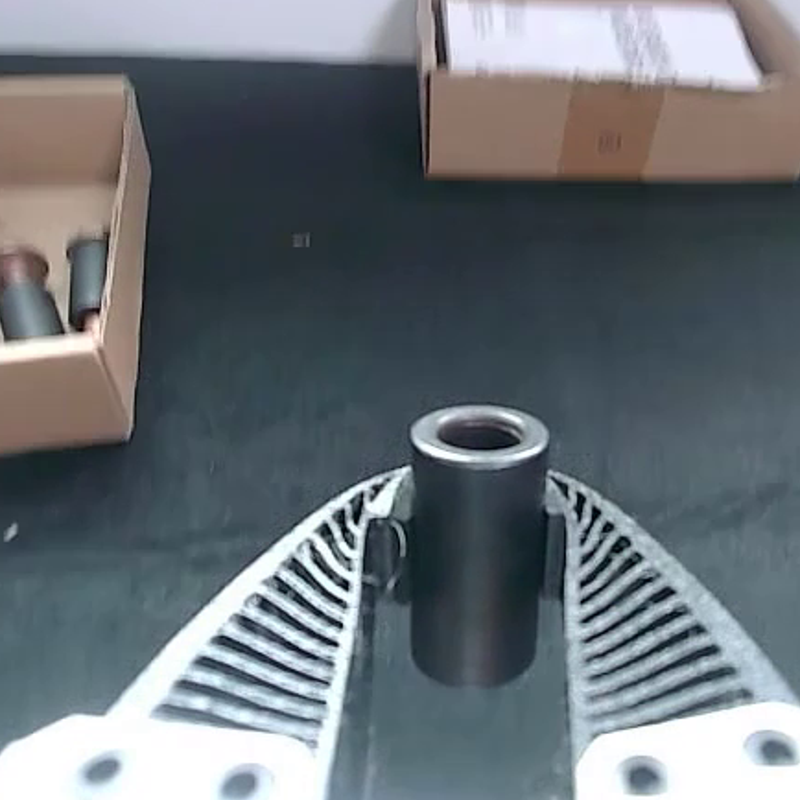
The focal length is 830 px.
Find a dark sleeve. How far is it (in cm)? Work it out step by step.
Location: (476, 559)
Edges: (408, 542), (545, 548)
Apparent size = sqrt((545 - 408)^2 + (548 - 542)^2) = 137 px
Real size ≈ 2.0 cm
Distance from the camera = focal length * real size / apparent size = 830 * 2.0 / 137 = 12.1 cm
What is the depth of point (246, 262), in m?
0.34
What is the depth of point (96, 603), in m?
0.23
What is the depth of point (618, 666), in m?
0.09
